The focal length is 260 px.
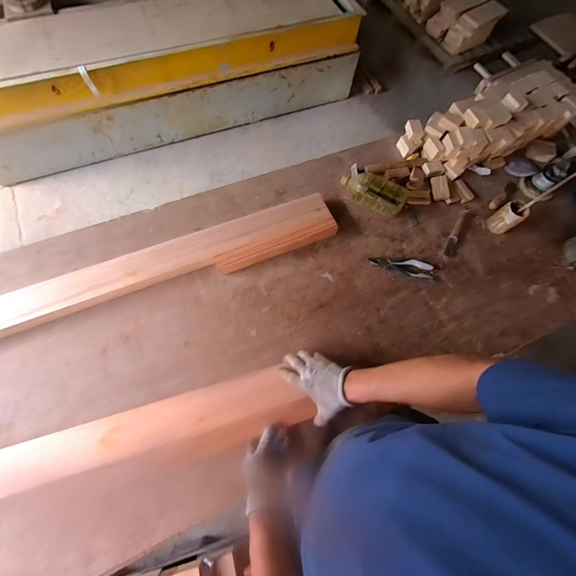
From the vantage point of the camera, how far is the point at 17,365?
0.646 metres

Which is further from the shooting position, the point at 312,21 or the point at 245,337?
the point at 312,21

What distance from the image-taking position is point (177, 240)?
726 millimetres

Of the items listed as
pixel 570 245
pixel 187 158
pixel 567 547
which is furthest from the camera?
pixel 187 158

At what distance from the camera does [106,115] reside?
149.2cm

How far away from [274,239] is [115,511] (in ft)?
2.366

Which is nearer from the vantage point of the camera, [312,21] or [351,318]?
[351,318]

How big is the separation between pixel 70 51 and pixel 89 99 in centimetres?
19.0

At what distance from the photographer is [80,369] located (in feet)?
2.161

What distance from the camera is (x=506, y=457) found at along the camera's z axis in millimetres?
208

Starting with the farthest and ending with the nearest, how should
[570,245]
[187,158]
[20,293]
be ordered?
[187,158] → [570,245] → [20,293]

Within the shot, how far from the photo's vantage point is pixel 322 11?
1509 mm

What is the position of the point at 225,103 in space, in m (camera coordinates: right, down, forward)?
(-0.418, -1.221, 1.730)

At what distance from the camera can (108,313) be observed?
27.10 inches

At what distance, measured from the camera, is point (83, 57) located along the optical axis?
129.7cm

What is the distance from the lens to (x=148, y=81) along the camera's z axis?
4.893 feet

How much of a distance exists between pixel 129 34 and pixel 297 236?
1.585 m

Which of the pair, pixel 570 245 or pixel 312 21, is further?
pixel 312 21

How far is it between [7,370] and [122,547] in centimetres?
49.0

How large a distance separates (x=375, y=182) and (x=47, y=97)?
1721 mm

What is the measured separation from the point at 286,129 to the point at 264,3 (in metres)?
0.655

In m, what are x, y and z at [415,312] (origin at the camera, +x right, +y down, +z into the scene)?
(0.376, 0.071, 0.768)

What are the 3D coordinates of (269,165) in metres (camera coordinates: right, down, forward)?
(-0.132, -0.886, 1.880)
